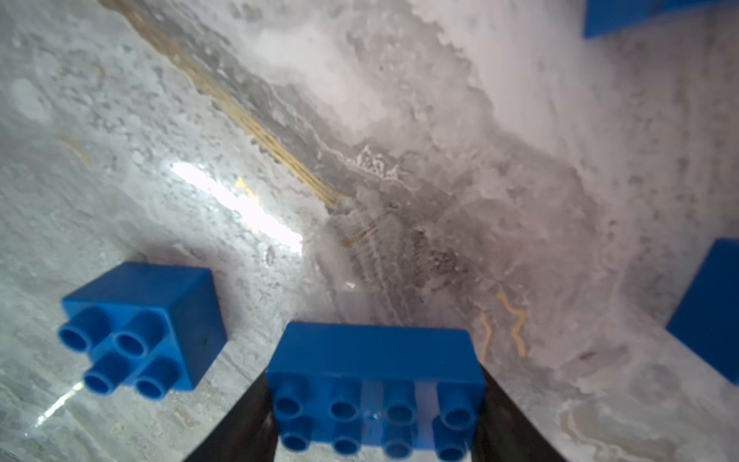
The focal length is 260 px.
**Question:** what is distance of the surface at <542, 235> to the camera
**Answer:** It's roughly 75 mm from the lens.

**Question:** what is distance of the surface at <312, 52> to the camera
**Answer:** It's roughly 62 mm from the lens.

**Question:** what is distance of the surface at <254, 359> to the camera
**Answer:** It's roughly 102 mm from the lens.

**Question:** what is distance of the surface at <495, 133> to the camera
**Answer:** It's roughly 66 mm from the lens.

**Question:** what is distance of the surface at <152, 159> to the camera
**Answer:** It's roughly 75 mm from the lens.

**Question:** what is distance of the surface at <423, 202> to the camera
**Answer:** It's roughly 74 mm from the lens.

